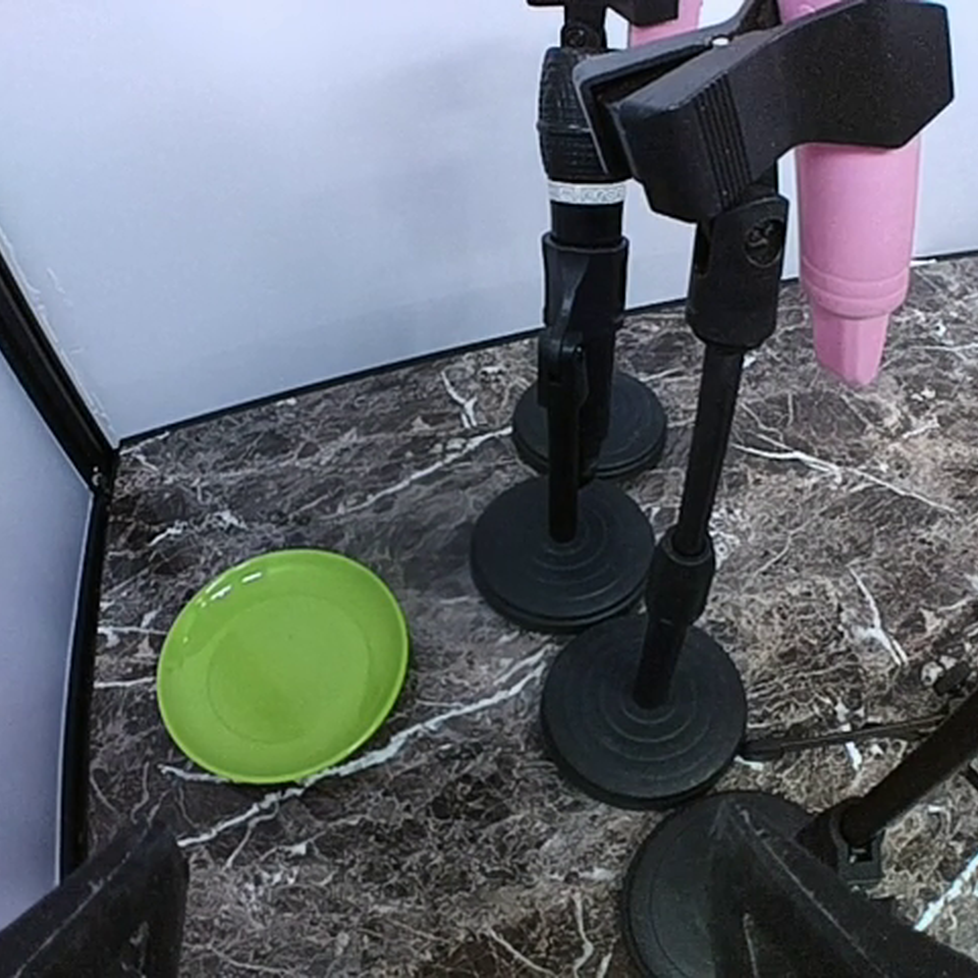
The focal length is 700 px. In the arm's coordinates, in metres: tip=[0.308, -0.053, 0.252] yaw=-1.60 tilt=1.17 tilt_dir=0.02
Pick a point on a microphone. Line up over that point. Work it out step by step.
Microphone: pixel (856, 192)
Where the gripper would land: (512, 968)
Offset right in the picture: about 0.104 m
Offset up in the picture: about 0.114 m
Picture right, in the arm's axes = (cos(yaw), sin(yaw)) = (cos(-1.60), sin(-1.60)) = (-0.029, -1.000)
Picture up, in the arm's axes = (-sin(yaw), cos(yaw)) = (1.000, -0.029)
Move = offset right * picture right + offset up * picture up = 0.104 * (-0.029, -1.000) + 0.114 * (1.000, -0.029) = (0.111, -0.107) m
Target = tip + move = (0.308, -0.053) + (0.111, -0.107) = (0.419, -0.160) m
Distance to move = sqrt(0.111^2 + (-0.107)^2) = 0.154 m
Lined up before moving (within 0.02 m)? 0.154 >= 0.02, so no
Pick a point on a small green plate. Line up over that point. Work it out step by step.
Small green plate: pixel (286, 657)
Where the gripper would land: (512, 968)
Offset right in the picture: about -0.119 m
Offset up in the picture: about 0.174 m
Picture right, in the arm's axes = (cos(yaw), sin(yaw)) = (cos(-1.60), sin(-1.60)) = (-0.029, -1.000)
Picture up, in the arm's axes = (-sin(yaw), cos(yaw)) = (1.000, -0.029)
Move = offset right * picture right + offset up * picture up = -0.119 * (-0.029, -1.000) + 0.174 * (1.000, -0.029) = (0.177, 0.114) m
Target = tip + move = (0.308, -0.053) + (0.177, 0.114) = (0.485, 0.061) m
Distance to move = sqrt(0.177^2 + 0.114^2) = 0.211 m
Lined up before moving (within 0.02 m)? 0.211 >= 0.02, so no
